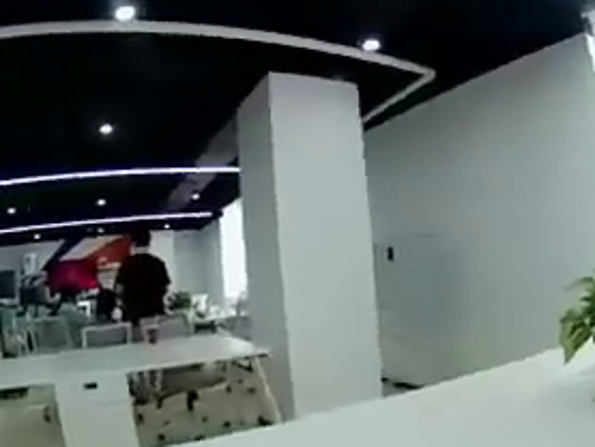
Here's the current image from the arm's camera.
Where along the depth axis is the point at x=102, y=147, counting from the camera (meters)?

4.23 m

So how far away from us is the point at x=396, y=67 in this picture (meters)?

3.19 m

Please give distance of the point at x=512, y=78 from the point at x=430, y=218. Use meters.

1.28 m

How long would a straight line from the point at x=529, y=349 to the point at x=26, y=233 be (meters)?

5.55 m

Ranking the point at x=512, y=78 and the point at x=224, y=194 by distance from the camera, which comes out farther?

the point at x=224, y=194

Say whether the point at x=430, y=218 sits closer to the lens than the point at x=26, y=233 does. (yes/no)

yes

